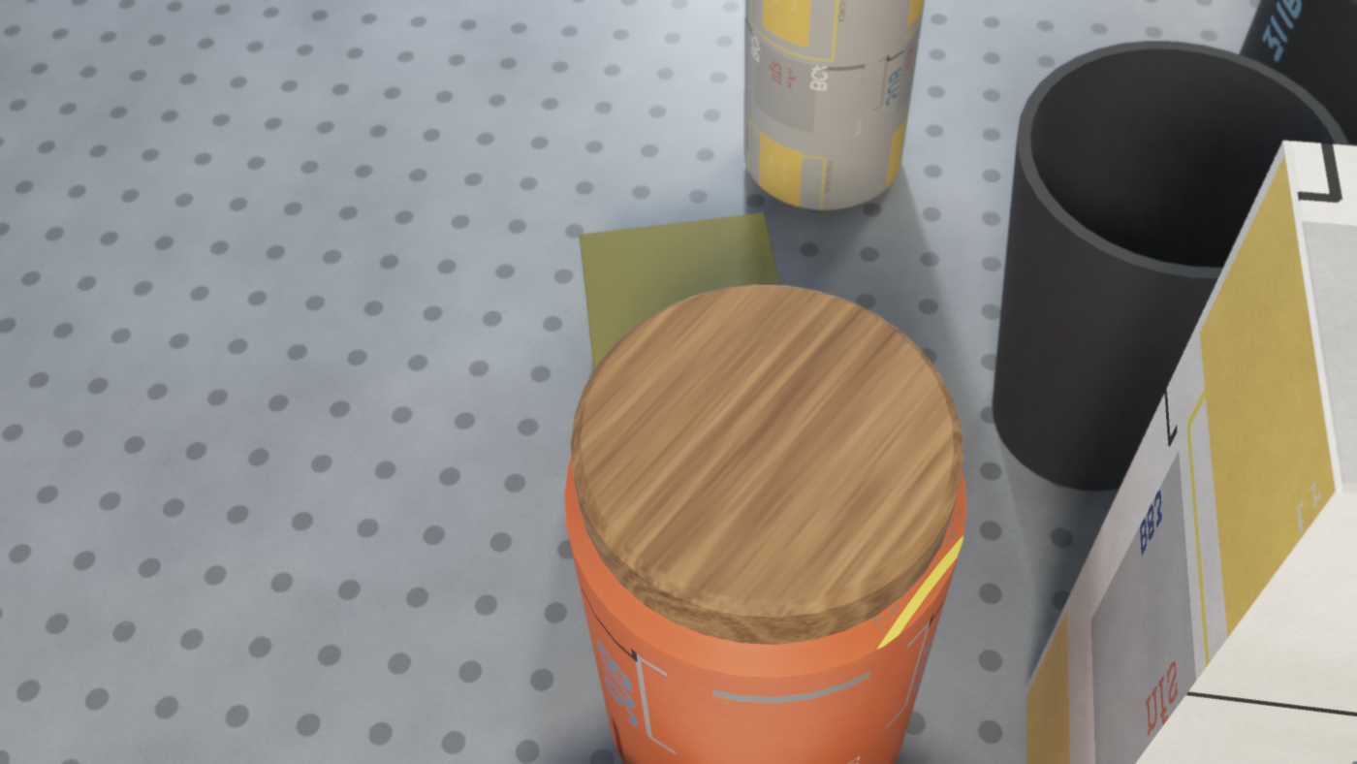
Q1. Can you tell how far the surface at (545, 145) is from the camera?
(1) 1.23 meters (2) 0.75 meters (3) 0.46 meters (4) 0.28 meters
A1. (3) 0.46 meters

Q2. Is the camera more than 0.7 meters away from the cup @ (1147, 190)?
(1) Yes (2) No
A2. (2) No

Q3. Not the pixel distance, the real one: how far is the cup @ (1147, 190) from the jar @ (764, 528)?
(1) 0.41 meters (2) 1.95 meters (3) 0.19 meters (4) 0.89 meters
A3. (3) 0.19 meters

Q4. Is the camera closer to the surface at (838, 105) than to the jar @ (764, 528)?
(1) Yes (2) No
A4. (2) No

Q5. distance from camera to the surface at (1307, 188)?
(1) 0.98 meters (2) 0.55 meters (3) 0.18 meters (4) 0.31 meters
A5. (3) 0.18 meters

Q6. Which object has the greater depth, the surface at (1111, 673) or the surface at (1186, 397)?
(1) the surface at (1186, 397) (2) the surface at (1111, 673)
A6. (2) the surface at (1111, 673)

